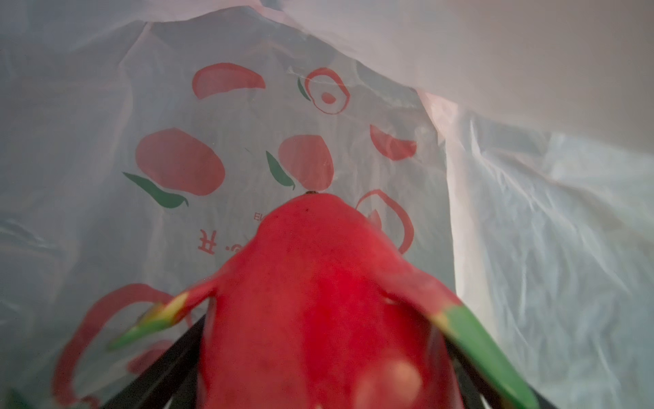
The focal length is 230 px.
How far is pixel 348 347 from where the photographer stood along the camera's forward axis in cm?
6.5

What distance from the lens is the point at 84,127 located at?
15.7 cm

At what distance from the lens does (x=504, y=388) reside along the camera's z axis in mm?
58

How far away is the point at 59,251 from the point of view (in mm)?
145

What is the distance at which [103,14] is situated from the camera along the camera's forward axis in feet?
0.55

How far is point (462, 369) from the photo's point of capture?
0.230ft

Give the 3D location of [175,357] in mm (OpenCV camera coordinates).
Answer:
(-44, 43, 67)

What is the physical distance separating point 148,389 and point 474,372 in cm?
8.8

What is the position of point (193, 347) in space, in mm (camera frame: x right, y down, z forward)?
(-41, 43, 72)

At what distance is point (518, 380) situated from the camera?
60 millimetres

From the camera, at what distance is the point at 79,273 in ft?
0.48

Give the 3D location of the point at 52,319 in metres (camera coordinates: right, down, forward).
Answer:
(-0.165, 0.068, 0.139)

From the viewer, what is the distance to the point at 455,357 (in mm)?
72
